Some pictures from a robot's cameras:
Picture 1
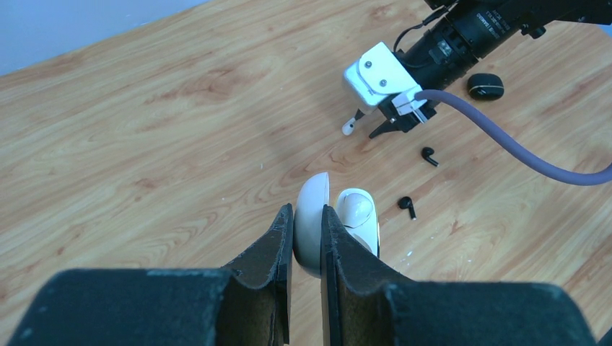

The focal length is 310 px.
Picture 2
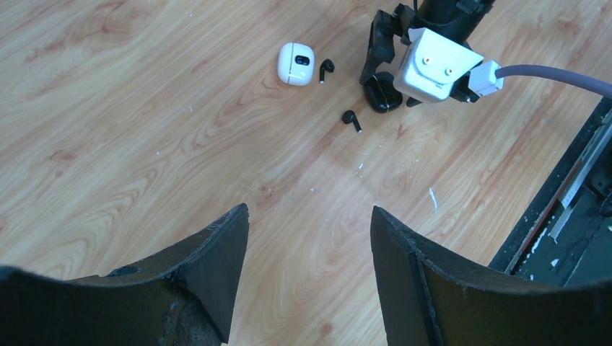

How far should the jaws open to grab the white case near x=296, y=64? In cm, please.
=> 4.6 cm
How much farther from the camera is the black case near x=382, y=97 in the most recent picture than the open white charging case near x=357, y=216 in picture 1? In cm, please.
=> 24.6 cm
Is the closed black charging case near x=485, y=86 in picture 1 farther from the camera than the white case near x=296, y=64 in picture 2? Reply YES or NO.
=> YES
